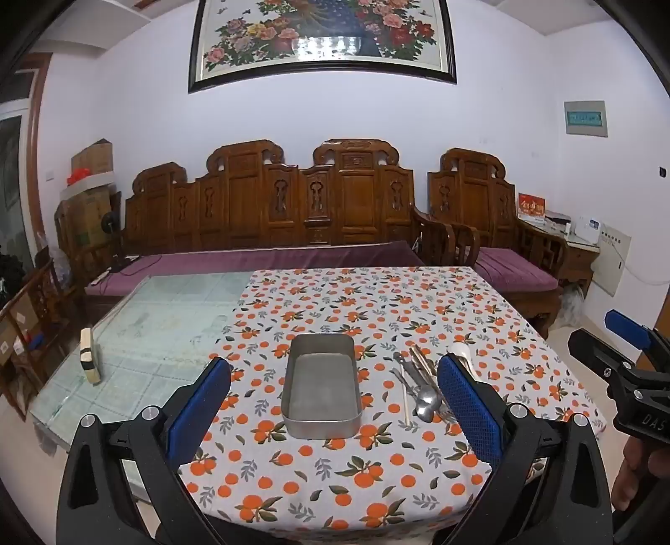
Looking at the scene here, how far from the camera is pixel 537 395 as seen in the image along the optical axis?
0.37 meters

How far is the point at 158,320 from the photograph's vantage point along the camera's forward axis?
64.2 cm

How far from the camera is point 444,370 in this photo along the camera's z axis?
10.7cm

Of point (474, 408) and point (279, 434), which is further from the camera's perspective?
point (279, 434)

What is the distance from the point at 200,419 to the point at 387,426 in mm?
369

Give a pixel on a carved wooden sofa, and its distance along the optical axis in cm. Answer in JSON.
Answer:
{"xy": [272, 218], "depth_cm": 151.1}

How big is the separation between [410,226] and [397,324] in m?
1.05

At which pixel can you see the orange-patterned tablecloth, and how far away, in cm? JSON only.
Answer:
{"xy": [335, 474], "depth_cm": 29.6}

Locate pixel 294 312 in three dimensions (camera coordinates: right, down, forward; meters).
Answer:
(-0.108, 0.073, 0.685)

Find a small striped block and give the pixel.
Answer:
(90,356)

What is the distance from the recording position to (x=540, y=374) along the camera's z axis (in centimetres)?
41.6

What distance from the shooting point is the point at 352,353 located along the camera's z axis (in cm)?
49.3

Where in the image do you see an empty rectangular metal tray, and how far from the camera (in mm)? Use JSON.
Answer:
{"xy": [321, 426], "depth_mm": 333}

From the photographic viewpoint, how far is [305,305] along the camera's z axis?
0.71m

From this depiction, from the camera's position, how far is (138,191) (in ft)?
4.71

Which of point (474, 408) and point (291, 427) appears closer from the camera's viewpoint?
point (474, 408)

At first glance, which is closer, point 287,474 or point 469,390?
point 469,390

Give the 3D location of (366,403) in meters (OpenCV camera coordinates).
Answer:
(0.056, 0.207, 0.415)

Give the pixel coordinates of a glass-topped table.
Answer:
[167, 319]

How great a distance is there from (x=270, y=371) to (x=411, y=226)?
1304 mm

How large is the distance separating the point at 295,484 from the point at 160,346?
0.49 meters

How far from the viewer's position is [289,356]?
45.8 cm
